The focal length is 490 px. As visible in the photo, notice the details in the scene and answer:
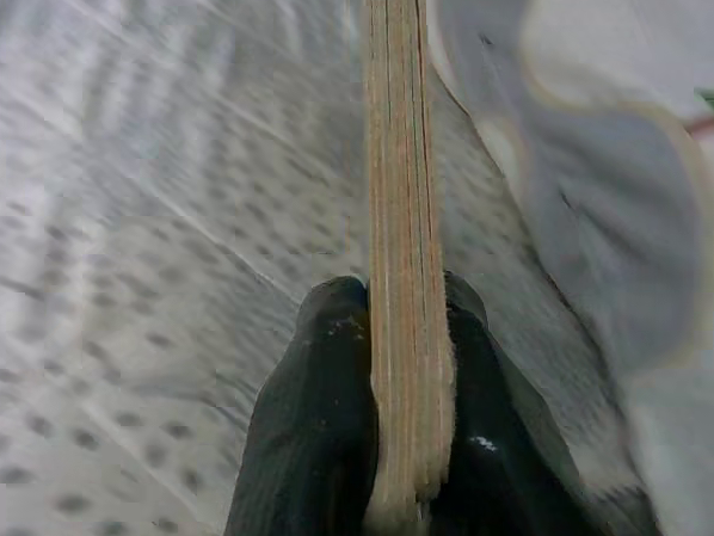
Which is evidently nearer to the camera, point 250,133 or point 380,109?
point 380,109

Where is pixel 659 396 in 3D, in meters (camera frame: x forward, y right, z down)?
(0.230, 0.143, 0.061)

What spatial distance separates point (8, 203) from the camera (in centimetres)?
24.4

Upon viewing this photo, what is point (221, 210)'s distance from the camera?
0.28 metres

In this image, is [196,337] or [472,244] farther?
[472,244]

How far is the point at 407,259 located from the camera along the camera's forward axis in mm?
70

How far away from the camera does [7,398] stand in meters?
0.19

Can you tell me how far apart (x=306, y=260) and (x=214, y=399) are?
0.10 m

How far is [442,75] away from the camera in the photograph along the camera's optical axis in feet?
1.49

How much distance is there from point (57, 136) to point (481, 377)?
0.999 feet

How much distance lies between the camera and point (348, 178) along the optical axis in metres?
0.33

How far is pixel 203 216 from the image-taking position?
27.3cm

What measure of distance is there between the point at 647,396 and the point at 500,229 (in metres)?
0.15

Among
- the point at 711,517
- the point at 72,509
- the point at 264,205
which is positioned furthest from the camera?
the point at 264,205

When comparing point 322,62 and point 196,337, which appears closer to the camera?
point 196,337

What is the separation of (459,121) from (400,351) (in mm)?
395

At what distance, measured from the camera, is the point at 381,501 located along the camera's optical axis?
59mm

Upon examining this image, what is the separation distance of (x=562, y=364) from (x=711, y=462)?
81 millimetres

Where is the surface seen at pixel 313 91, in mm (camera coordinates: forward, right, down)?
(389, -35, -141)

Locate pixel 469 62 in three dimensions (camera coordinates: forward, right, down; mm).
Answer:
(409, 95, -172)

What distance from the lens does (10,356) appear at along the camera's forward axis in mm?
197

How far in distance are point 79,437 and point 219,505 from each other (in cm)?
6.0

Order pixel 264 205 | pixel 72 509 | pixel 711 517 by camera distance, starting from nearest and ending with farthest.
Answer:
1. pixel 72 509
2. pixel 711 517
3. pixel 264 205
